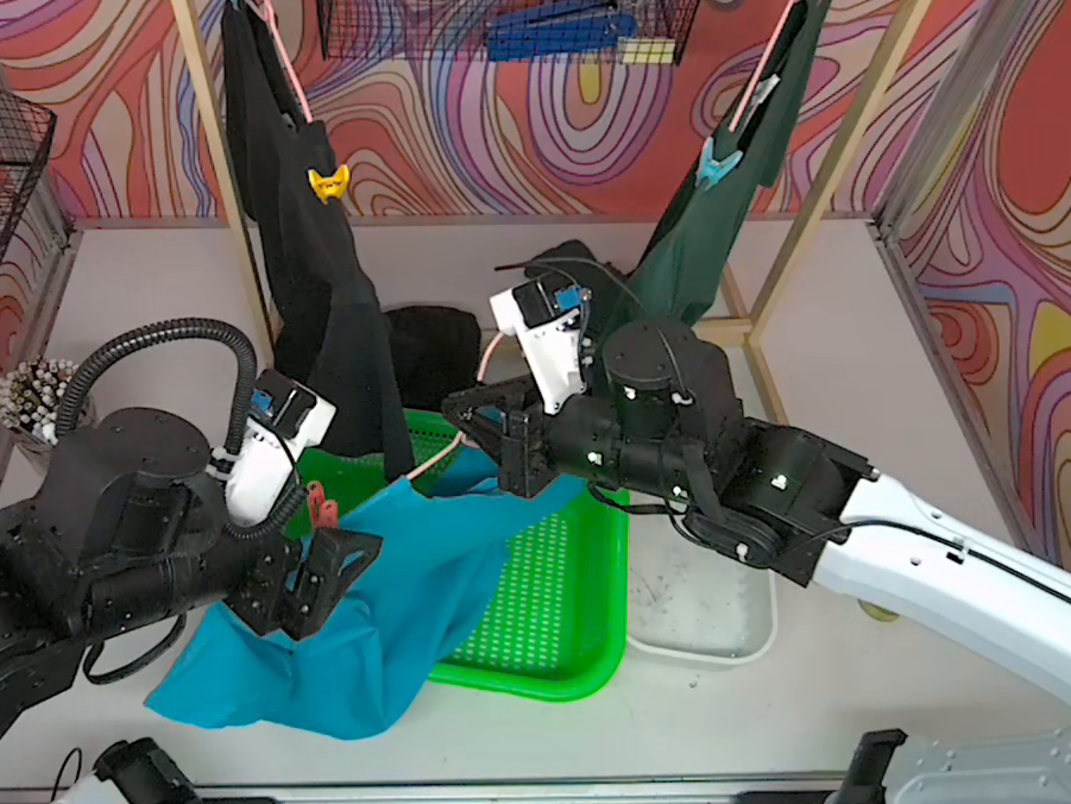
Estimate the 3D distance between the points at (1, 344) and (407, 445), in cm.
65.9
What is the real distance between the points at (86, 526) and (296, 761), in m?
0.51
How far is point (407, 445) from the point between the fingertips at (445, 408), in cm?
8.3
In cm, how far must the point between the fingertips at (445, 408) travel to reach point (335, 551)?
19.2
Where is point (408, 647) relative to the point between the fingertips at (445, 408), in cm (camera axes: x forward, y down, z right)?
8.4, 22.0, -3.1
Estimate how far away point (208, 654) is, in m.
0.60
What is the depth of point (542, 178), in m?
1.22
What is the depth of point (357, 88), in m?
1.11
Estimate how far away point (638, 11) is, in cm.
91.7
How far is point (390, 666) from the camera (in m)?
0.75
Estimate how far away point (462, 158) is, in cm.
119.3
